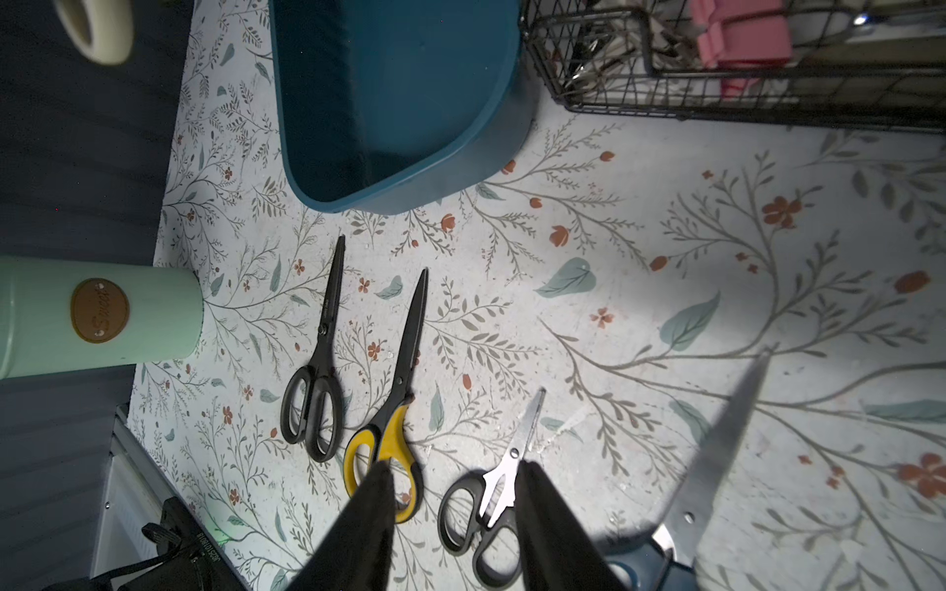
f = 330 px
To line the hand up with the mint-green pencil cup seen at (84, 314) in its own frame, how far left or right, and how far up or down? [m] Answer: Left 0.346 m; down 0.067 m
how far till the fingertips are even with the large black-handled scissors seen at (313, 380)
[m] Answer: Approx. 0.158 m
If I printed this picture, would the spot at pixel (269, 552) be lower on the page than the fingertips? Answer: Yes
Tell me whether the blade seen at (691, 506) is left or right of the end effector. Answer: Right
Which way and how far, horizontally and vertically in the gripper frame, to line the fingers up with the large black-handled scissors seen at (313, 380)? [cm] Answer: Left 12.6 cm; down 10.3 cm
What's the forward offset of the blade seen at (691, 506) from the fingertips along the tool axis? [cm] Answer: Approx. 3.5 cm
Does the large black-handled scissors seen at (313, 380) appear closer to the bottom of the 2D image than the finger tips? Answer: No
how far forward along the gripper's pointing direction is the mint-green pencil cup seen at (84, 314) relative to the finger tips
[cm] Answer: Approx. 19.7 cm
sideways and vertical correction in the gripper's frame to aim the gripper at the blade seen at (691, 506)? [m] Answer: Right 0.109 m; down 0.067 m
